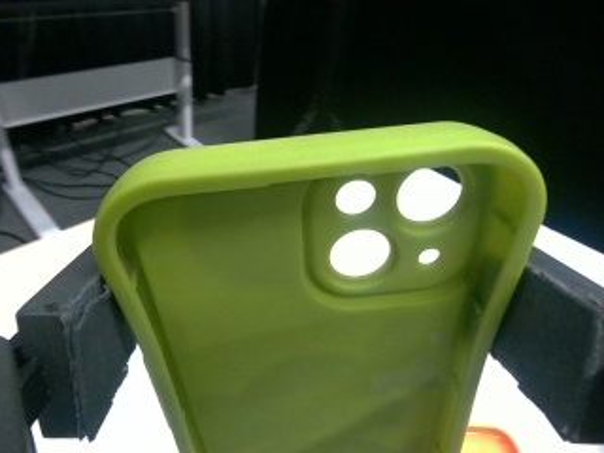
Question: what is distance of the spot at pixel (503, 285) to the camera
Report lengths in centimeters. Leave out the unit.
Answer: 7.9

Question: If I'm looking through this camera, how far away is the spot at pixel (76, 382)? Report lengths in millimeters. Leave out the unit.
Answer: 63

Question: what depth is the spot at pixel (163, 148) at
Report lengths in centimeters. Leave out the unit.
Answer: 181.4

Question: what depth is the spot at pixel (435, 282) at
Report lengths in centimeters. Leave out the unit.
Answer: 8.6

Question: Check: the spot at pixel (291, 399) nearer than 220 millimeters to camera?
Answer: Yes

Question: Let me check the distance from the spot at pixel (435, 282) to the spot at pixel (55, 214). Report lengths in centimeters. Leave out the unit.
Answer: 157.4

